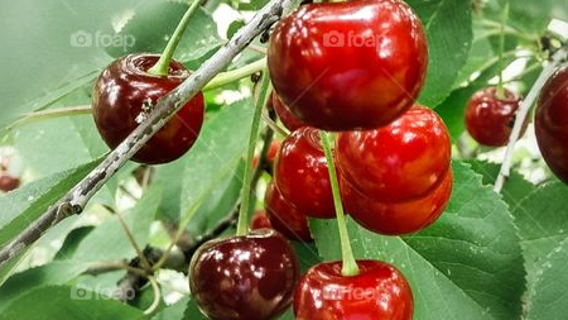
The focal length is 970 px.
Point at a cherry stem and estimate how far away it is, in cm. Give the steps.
Position in the image: (249, 158)
Edges: (240, 234), (265, 73)
Apparent span = √((265 − 240)² + (234 − 73)²) = 163 px
Actual span ≈ 2.7 cm
Distance = focal length × actual span / apparent span = 970 × 2.7 / 163 = 16.1 cm
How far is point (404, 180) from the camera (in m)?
0.130
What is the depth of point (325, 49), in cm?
10.9
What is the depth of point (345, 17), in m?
0.110
